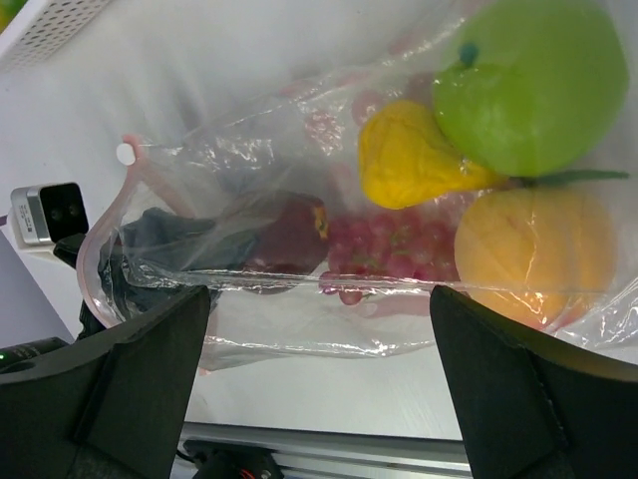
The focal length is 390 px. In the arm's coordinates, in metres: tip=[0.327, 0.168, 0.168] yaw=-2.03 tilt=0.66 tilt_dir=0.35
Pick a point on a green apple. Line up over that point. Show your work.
Green apple: at (532, 80)
Spot straight below the gripper: (408, 210)
Gap right in the image ~ 0.054 m
Gap up in the image ~ 0.073 m
Image right, in the arm's axes = (cos(yaw), sin(yaw)) = (cos(-2.03), sin(-2.03)) = (-0.443, -0.896)
Image up, in the arm's axes = (-sin(yaw), cos(yaw)) = (0.896, -0.443)
Move = gap right * image right + gap up * image up = 0.054 * (-0.443, -0.896) + 0.073 * (0.896, -0.443) = (0.041, -0.081) m
New position = tip + move = (0.327, 0.168) + (0.041, -0.081) = (0.368, 0.087) m
Length of the move = sqrt(0.041**2 + (-0.081)**2) = 0.091 m
Lined up to begin with (within 0.02 m)? 0.091 >= 0.02, so no
